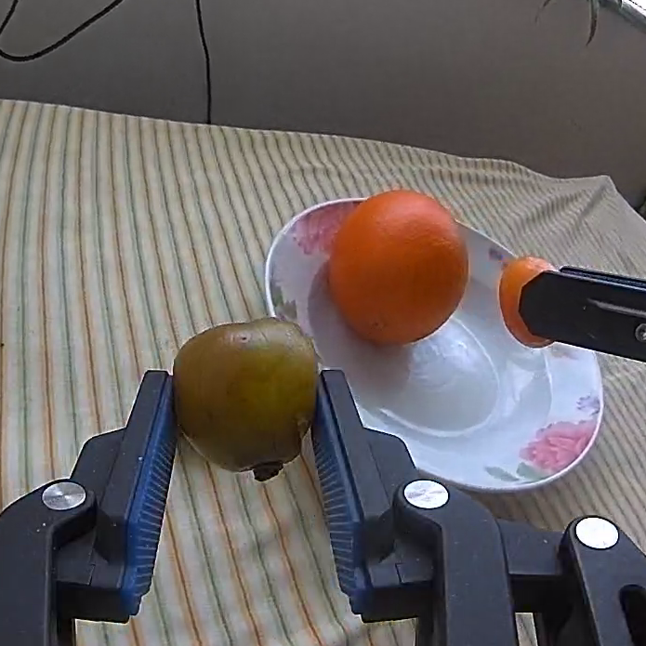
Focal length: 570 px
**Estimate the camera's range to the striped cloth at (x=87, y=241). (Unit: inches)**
10.7

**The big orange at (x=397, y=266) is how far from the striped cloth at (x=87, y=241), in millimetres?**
146

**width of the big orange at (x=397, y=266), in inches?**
2.4

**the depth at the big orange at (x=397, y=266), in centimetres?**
22.8

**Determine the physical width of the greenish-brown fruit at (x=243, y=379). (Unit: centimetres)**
2.8

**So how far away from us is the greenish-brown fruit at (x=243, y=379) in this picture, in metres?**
0.107

